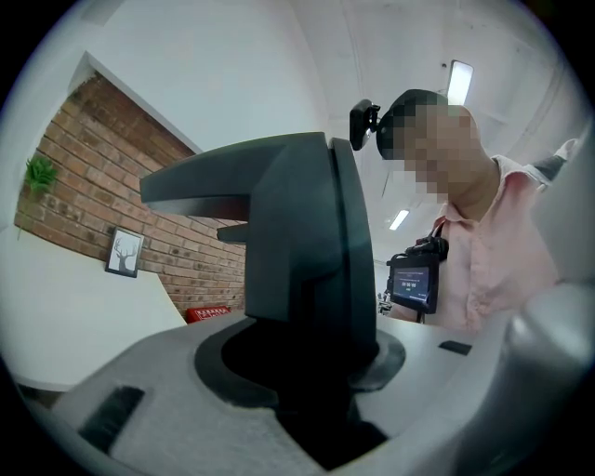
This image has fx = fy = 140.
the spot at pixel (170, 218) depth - 59 cm.
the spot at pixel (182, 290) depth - 71 cm.
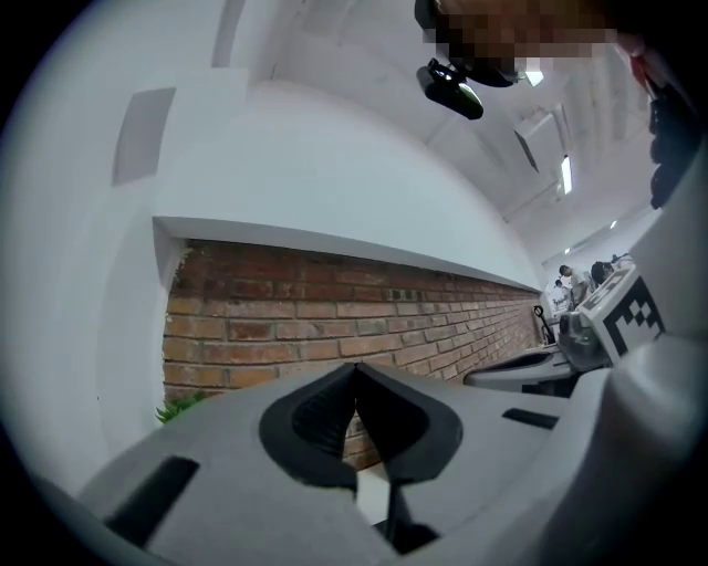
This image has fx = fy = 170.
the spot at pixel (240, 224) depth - 33 cm.
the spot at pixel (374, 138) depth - 86 cm.
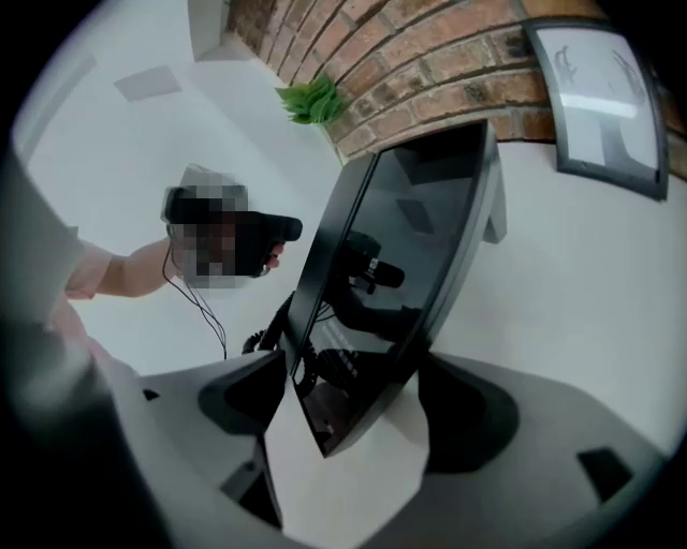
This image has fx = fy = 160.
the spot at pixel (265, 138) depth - 35 cm.
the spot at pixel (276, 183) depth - 41 cm.
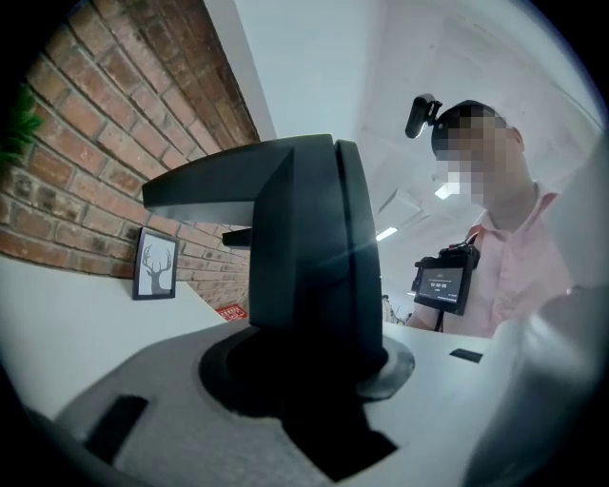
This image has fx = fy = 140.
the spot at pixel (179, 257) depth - 45 cm.
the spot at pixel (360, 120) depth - 133 cm.
